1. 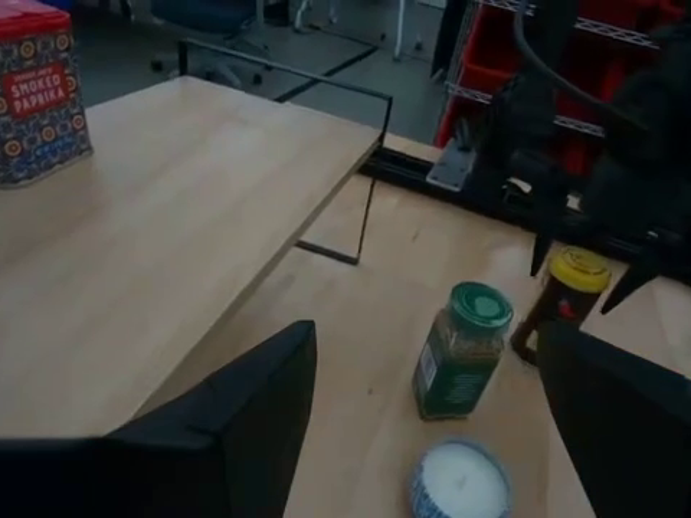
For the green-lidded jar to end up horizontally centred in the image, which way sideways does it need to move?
left

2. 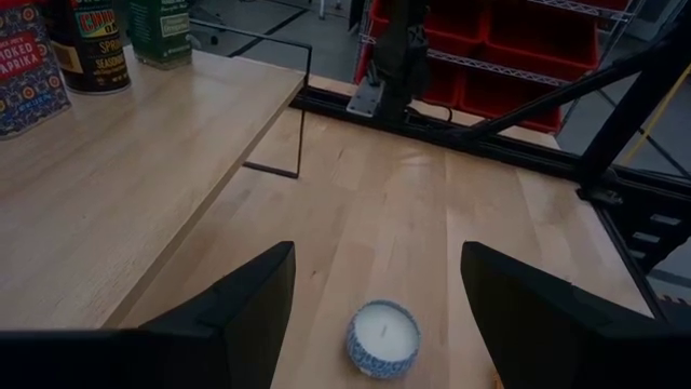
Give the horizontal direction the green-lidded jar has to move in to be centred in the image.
right

